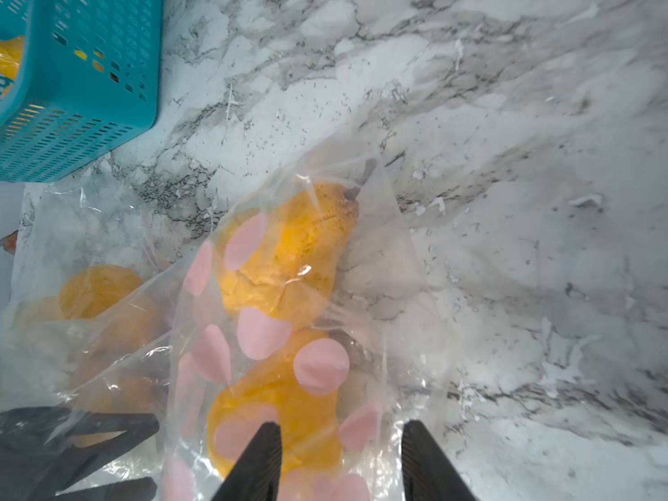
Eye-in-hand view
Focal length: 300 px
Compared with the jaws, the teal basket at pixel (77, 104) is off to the left.
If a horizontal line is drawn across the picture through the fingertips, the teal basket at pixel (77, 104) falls above it.
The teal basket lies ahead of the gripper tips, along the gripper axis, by 8.2 in.
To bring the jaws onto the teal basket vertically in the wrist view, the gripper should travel 3.5 in up.
